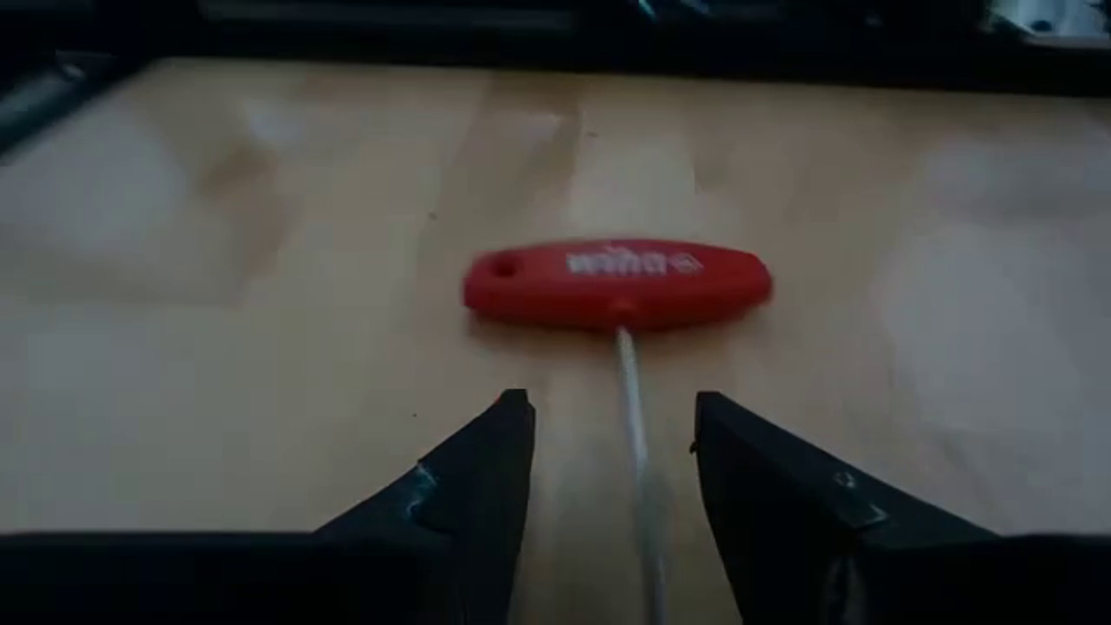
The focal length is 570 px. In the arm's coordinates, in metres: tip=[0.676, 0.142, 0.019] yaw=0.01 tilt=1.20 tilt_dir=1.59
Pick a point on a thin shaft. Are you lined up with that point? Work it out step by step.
Thin shaft: pixel (650, 537)
Spot straight below the gripper: (611, 456)
Gap right in the picture ≈ 0.007 m
Gap up in the picture ≈ -0.017 m
Picture right, in the arm's axes = (cos(yaw), sin(yaw)) = (cos(0.01), sin(0.01)) = (1.000, 0.010)
Picture up, in the arm's axes = (-sin(yaw), cos(yaw)) = (-0.010, 1.000)
Move = gap right × picture right + gap up × picture up = 0.007 × (1.000, 0.010) + (-0.017) × (-0.010, 1.000) = (0.007, -0.017) m
Target = tip + move = (0.676, 0.142) + (0.007, -0.017) = (0.683, 0.125) m
Distance to move = √(0.007² + (-0.017)²) = 0.018 m
Lined up (within 0.02 m)? 0.018 < 0.02, so yes
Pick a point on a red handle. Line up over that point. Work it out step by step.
Red handle: pixel (634, 283)
Spot straight below the gripper: (611, 456)
Gap right in the picture ≈ 0.007 m
Gap up in the picture ≈ 0.040 m
Picture right, in the arm's axes = (cos(yaw), sin(yaw)) = (cos(0.01), sin(0.01)) = (1.000, 0.010)
Picture up, in the arm's axes = (-sin(yaw), cos(yaw)) = (-0.010, 1.000)
Move = gap right × picture right + gap up × picture up = 0.007 × (1.000, 0.010) + 0.040 × (-0.010, 1.000) = (0.007, 0.040) m
Target = tip + move = (0.676, 0.142) + (0.007, 0.040) = (0.683, 0.182) m
Distance to move = √(0.007² + 0.040²) = 0.041 m
Already lined up (within 0.02 m)? 0.041 ≥ 0.02, so no
